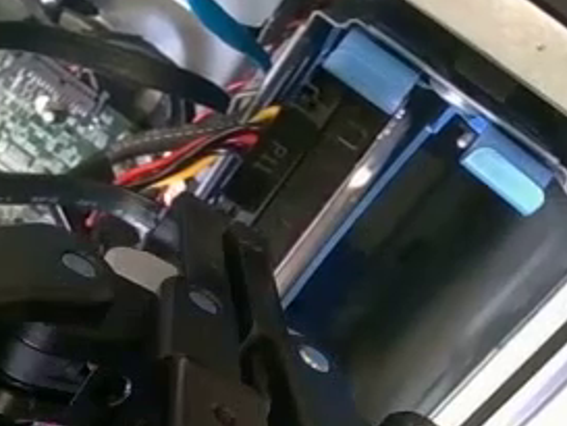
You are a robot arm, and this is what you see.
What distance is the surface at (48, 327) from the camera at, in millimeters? around 101 millimeters
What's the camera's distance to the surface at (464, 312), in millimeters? around 209 millimeters
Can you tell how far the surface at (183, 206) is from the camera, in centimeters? around 14.6 centimeters
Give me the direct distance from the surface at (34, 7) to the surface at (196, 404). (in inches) around 10.1 inches
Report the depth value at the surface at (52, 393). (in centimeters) around 10.6 centimeters
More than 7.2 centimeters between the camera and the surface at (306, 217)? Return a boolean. true
